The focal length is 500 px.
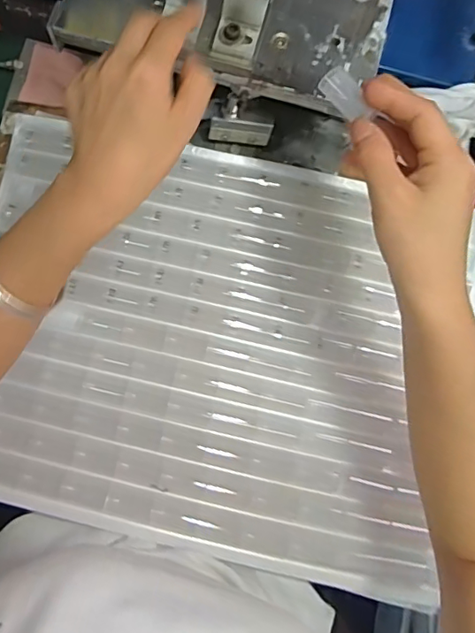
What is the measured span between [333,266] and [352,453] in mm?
159

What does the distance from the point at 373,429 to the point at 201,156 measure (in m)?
0.283

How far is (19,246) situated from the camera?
0.284m

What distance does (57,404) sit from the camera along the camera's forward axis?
0.433 metres

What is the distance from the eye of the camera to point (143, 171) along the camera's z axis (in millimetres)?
274

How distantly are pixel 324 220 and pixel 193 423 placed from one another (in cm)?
21.4

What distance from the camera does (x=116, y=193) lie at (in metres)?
0.272

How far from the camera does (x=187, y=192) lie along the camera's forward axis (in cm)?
45.6

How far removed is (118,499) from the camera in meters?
0.439

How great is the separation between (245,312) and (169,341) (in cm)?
7.3

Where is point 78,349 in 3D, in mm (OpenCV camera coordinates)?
(-144, 26, 438)

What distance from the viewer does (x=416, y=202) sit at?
0.287 m

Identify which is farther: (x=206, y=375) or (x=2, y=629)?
(x=206, y=375)

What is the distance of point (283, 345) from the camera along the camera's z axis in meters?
0.469

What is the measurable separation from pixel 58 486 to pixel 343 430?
244mm

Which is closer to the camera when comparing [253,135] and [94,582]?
[94,582]

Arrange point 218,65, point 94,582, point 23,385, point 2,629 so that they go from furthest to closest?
point 23,385 > point 218,65 > point 94,582 > point 2,629

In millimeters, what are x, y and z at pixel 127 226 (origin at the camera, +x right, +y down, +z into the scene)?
(-105, -87, 450)

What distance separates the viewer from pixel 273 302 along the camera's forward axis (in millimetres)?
465

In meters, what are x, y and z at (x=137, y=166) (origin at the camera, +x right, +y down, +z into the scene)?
(-0.058, -0.087, 0.271)

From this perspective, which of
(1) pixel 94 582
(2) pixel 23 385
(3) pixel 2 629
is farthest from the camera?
(2) pixel 23 385

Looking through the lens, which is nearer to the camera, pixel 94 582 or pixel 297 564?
pixel 94 582

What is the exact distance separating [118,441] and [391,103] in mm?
332
